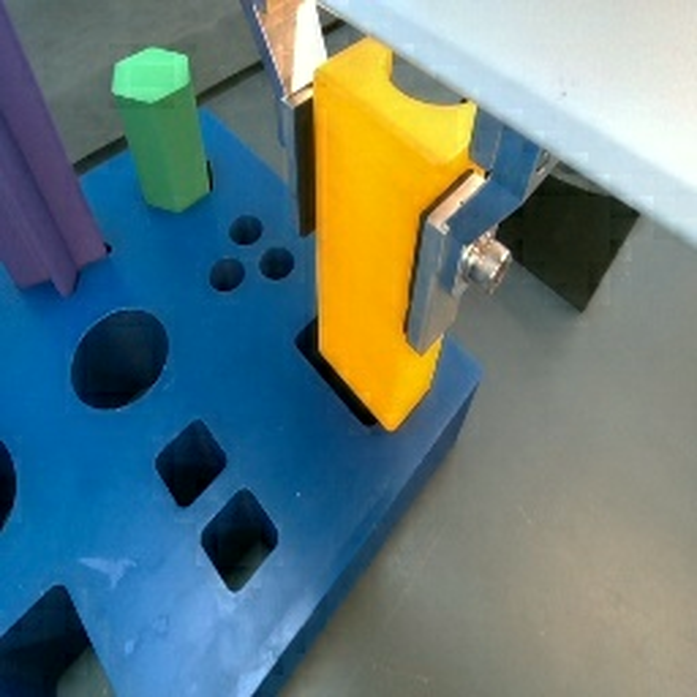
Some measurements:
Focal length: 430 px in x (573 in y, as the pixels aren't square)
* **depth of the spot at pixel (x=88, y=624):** 14.6 cm
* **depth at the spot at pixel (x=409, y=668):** 18.8 cm
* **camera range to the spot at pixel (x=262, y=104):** 38.6 cm
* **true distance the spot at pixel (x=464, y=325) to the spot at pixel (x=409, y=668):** 15.7 cm
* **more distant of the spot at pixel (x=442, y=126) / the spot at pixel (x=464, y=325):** the spot at pixel (x=464, y=325)
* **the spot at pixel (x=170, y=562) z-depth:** 15.6 cm
